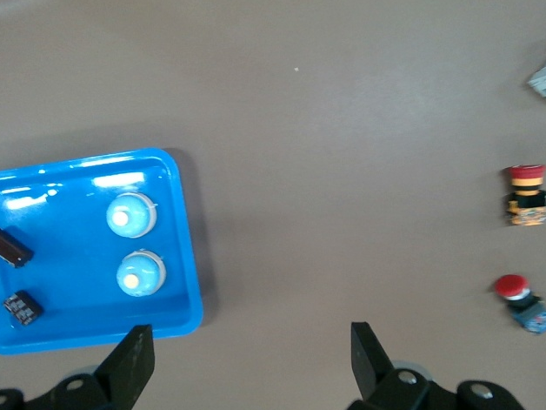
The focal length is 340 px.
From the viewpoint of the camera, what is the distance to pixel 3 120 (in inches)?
18.90

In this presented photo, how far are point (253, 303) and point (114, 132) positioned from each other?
0.31 metres

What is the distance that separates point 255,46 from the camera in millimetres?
449

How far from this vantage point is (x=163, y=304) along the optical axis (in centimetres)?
49.9

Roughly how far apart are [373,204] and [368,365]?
0.36 metres

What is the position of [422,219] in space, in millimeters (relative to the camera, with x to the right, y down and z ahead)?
(207, 21, 463)

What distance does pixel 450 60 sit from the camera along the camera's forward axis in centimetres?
43.7

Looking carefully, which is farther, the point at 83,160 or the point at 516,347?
the point at 516,347

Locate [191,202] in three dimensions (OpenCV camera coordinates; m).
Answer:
(-0.116, -0.004, 0.480)

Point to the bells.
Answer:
[131, 215]

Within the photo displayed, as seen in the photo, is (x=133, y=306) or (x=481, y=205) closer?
(x=481, y=205)

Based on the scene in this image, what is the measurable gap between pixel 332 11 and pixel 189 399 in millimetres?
598

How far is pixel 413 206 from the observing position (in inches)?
18.16

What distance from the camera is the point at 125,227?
44.8 cm

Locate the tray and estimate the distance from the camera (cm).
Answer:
(72, 258), 49.8 cm

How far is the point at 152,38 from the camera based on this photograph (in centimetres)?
45.5

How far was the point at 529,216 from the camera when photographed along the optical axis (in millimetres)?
428

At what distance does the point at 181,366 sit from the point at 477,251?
0.47 metres
